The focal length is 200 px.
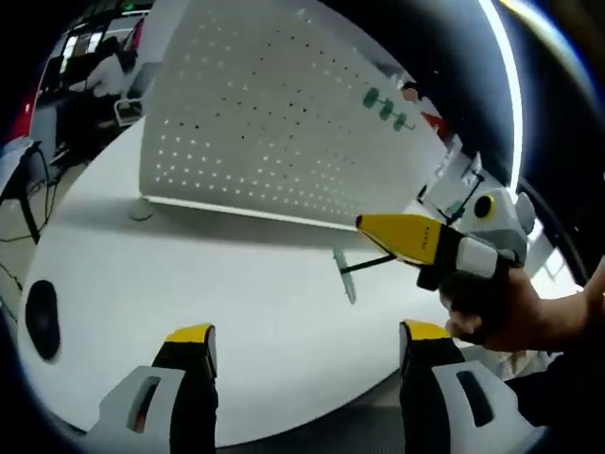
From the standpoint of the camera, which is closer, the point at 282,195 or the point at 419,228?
the point at 419,228

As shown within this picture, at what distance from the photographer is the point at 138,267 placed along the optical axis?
0.201 m

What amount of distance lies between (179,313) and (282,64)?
0.364 metres

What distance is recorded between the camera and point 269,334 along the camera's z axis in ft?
0.785

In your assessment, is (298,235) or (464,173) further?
(464,173)

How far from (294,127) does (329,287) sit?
289mm

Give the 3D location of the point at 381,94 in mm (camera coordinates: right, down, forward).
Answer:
(144, -260, 297)

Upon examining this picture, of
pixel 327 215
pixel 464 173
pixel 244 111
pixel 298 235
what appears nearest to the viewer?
pixel 244 111

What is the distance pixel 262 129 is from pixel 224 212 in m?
0.177

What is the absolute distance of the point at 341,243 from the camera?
49.5 centimetres

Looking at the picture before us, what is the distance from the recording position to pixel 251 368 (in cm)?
19.2

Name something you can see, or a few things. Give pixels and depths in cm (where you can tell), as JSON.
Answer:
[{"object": "green metal hook", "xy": [345, 274]}, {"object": "white desk", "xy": [217, 303], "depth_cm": 23.6}, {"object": "white perforated board", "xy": [265, 123], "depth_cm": 28.1}]

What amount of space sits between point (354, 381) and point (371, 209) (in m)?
0.439

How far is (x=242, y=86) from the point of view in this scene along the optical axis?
0.735 ft

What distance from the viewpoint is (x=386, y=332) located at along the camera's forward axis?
333 millimetres

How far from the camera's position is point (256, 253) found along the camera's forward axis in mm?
339

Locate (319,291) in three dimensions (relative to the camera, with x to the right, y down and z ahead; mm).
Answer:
(23, 105, 341)

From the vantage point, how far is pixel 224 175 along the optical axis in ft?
1.051
